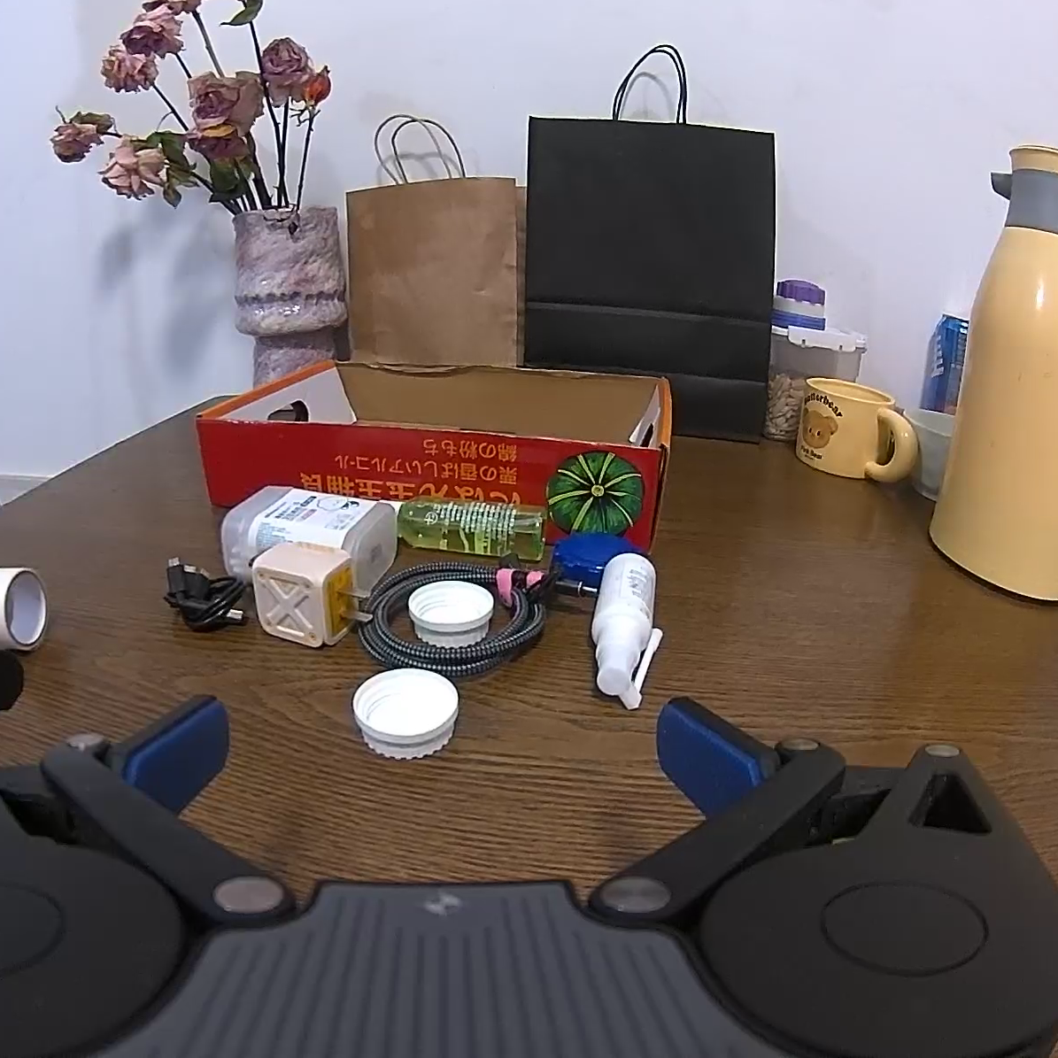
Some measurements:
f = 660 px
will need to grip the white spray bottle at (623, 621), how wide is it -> 3 centimeters
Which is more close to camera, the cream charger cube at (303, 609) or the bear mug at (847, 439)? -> the cream charger cube
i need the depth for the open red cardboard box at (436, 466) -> 41 centimeters
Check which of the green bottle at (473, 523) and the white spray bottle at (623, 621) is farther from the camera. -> the green bottle
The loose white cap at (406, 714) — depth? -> 25 centimeters
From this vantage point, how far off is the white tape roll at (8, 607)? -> 29 centimeters
